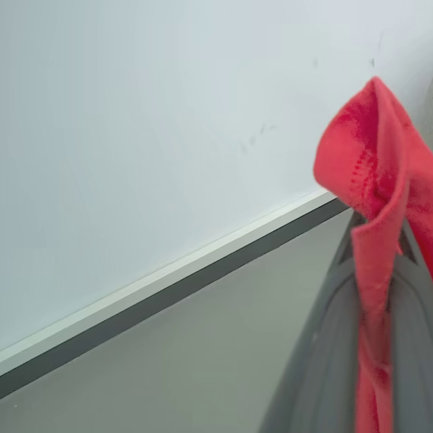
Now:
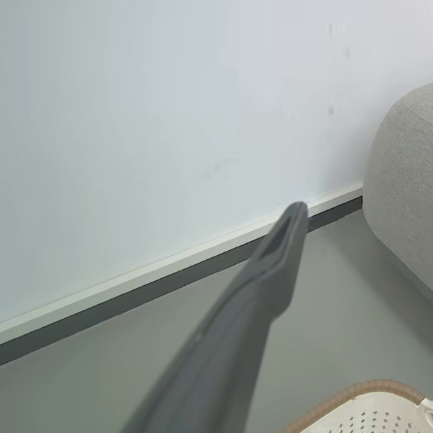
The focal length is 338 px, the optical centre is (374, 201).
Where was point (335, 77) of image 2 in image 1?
[376, 20]
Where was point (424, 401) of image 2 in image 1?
out of view
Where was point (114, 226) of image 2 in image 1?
[144, 216]
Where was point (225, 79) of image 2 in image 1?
[251, 29]
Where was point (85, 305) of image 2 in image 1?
[125, 304]
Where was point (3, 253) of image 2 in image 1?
[26, 257]
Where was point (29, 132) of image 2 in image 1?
[29, 112]
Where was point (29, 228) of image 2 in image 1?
[50, 227]
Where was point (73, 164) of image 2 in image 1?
[88, 147]
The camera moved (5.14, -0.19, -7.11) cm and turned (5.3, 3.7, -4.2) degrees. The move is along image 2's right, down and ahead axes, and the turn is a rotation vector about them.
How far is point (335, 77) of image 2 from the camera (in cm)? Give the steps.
In image 1: (376, 20)
Lens distortion: small
Without the rotation = (376, 20) rotated by (-5.3, -3.7, 4.2) degrees = (366, 58)
Disparity in x = 366 − 335 = 31 px
Pixels from centre = 366 − 374 = -8 px
Depth = (focal length × move right − pixels from centre × move ahead) ÷ disparity = (338 × 5.14 − (-8) × (-7.11)) ÷ 31 = (1737.32 − 56.88) ÷ 31 = 1680.44 ÷ 31 = 54.2 cm
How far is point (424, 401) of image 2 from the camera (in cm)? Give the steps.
In image 1: out of view, so can't triangulate
Depth by eye ≈ 33.5 cm
